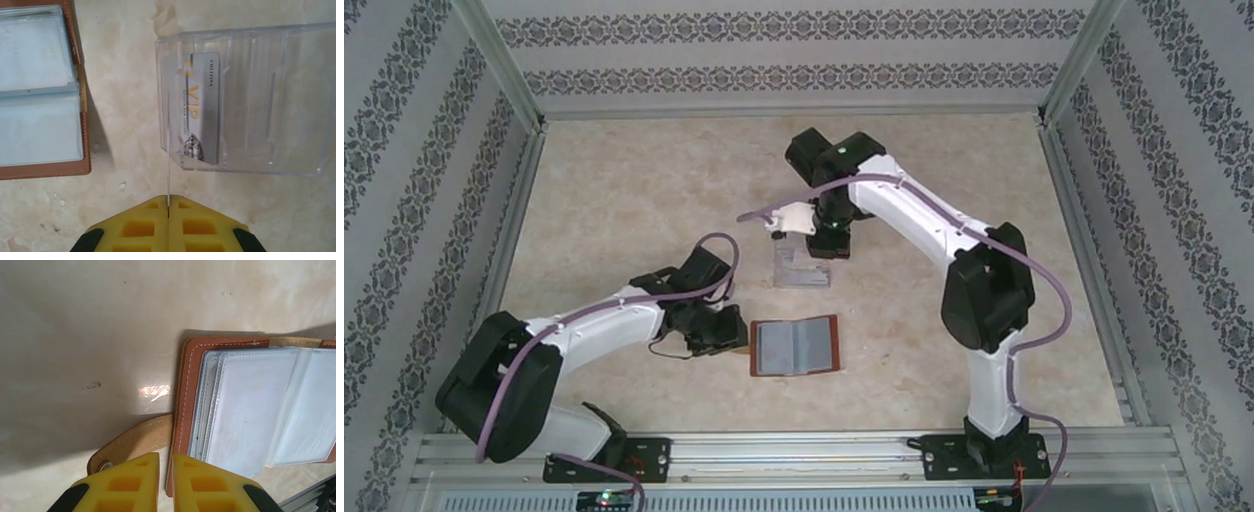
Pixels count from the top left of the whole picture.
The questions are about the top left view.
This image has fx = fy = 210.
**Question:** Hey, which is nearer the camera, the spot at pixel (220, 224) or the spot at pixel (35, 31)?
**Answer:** The spot at pixel (220, 224).

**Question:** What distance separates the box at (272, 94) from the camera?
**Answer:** 0.194 meters.

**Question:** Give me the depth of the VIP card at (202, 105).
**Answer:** 0.158 meters.

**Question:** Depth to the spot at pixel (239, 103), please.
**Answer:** 0.196 meters.

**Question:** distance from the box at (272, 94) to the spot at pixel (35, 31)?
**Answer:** 0.214 meters.

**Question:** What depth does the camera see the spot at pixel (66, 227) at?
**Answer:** 0.241 meters.

